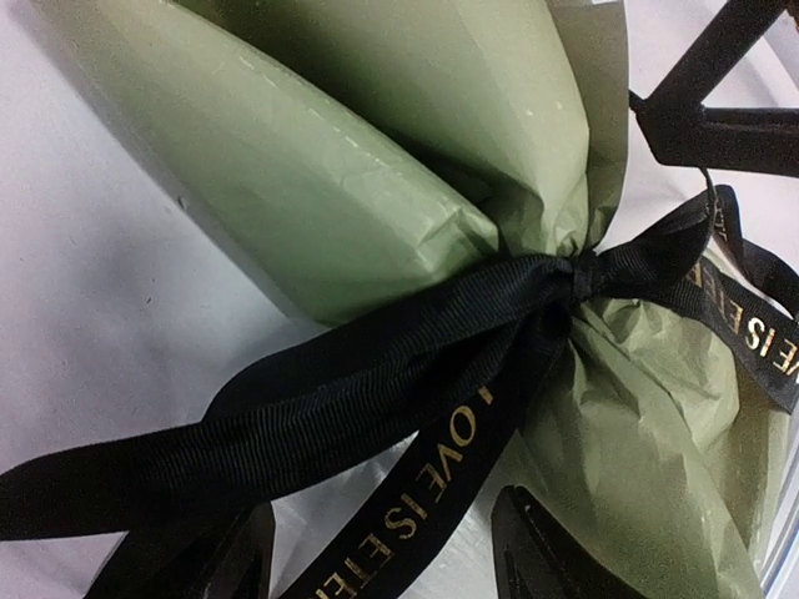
What's the planar correction from the current tool axis to the sage green paper at column 653, row 452? Measure in centimeters.
5.6 right, then 2.4 up
The sage green paper at column 653, row 452 is how far from the camera? Measure in centimeters. Just the number.
7.4
